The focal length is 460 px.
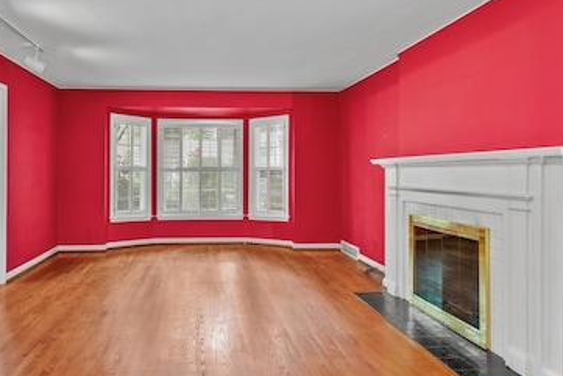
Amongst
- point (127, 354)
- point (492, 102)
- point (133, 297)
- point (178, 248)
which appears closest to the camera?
point (127, 354)

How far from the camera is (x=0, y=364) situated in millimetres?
2708

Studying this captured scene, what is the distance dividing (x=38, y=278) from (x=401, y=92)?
4.59 meters

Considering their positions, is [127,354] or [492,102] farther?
[492,102]

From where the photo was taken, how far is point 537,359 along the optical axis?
2962 mm

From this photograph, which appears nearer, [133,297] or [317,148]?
[133,297]

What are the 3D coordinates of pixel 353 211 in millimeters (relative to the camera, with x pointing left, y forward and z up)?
(-1033, 7115, -358)

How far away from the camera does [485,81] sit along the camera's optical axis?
3.71 meters

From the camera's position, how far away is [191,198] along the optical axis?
8089 mm

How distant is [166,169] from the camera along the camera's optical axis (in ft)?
26.3

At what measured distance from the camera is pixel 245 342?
3.32 metres

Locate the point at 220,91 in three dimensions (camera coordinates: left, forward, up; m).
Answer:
(0.97, 7.11, 1.49)

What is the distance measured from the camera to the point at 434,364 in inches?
123

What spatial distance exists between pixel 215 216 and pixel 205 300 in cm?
379

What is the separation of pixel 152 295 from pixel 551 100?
3.65 meters

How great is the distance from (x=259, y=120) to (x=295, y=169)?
3.86 feet

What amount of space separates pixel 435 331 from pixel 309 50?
3.05 m

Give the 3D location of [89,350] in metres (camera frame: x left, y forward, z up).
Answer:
(1.33, 3.02, -1.13)

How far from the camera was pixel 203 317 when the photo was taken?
388 centimetres

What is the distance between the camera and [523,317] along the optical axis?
121 inches

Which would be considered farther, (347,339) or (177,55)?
(177,55)

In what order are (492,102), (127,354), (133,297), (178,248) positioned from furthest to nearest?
(178,248) > (133,297) > (492,102) > (127,354)

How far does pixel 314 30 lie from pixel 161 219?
470 cm
